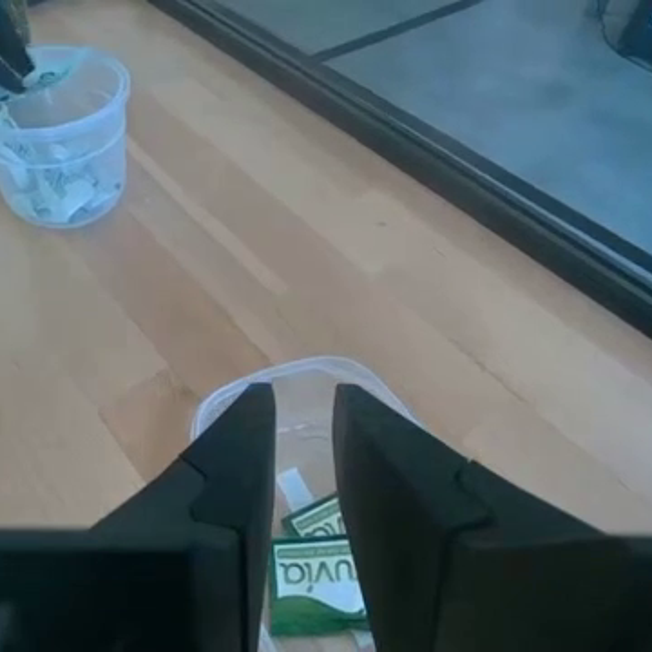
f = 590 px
Gripper vs the green packet seen at [317, 600] in the camera picture: move up or move down to point straight at it? Answer in a sentence. To point straight at the green packet seen at [317, 600], the robot's hand shifts in its camera picture down.
Relative to the gripper, how far over to the left or right is the green packet seen at [317, 600]? Answer in a sentence. The off-center distance of the green packet seen at [317, 600] from the gripper centerline is 0.8 in right.
How much farther forward along the gripper's axis is the green packet seen at [317, 600] than the fingertips? Answer in a sentence. The approach-axis offset between the TCP and the green packet seen at [317, 600] is 3.7 in.
